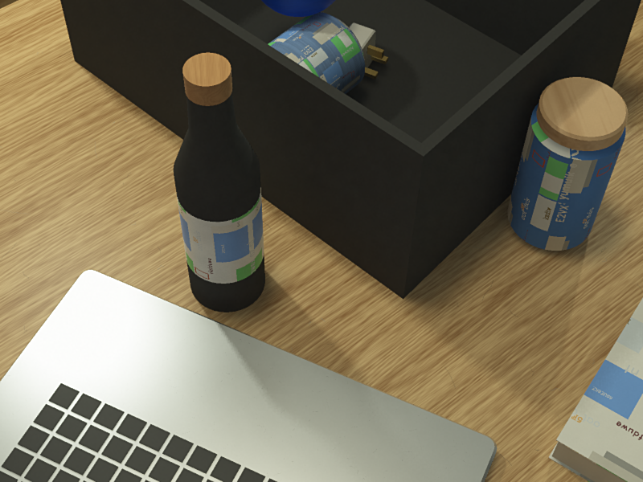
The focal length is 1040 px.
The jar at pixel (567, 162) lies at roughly 30.0 inches from the camera.
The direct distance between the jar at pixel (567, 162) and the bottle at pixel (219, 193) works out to 10.2 inches.
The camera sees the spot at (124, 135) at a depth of 36.3 inches.
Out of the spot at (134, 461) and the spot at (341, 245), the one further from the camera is the spot at (341, 245).
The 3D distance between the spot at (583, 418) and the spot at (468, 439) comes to 3.2 inches.
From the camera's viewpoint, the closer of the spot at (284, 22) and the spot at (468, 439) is the spot at (468, 439).
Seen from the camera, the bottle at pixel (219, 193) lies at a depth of 27.5 inches.
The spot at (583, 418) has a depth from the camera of 28.7 inches.
